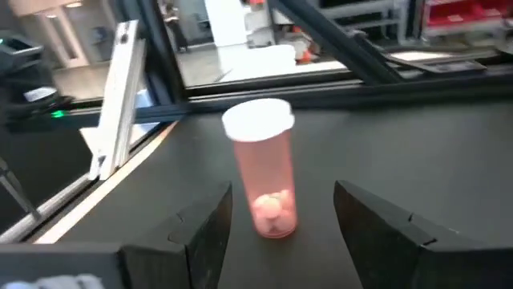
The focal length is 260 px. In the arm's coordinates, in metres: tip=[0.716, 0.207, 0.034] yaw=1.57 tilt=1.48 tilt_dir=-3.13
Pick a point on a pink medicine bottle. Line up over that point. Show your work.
Pink medicine bottle: pixel (264, 172)
Where the gripper would land: (282, 190)
Gap right in the picture ≈ -0.006 m
Gap up in the picture ≈ 0.001 m
Picture right, in the arm's axes = (cos(yaw), sin(yaw)) = (cos(1.57), sin(1.57)) = (0.001, 1.000)
Picture up, in the arm's axes = (-sin(yaw), cos(yaw)) = (-1.000, 0.001)
Move = gap right × picture right + gap up × picture up = -0.006 × (0.001, 1.000) + 0.001 × (-1.000, 0.001) = (-0.001, -0.006) m
Goal = tip + move = (0.716, 0.207) + (-0.001, -0.006) = (0.715, 0.201) m
Distance to move = √((-0.001)² + (-0.006)²) = 0.006 m
Lined up to begin with (within 0.02 m)? 0.006 < 0.02, so yes
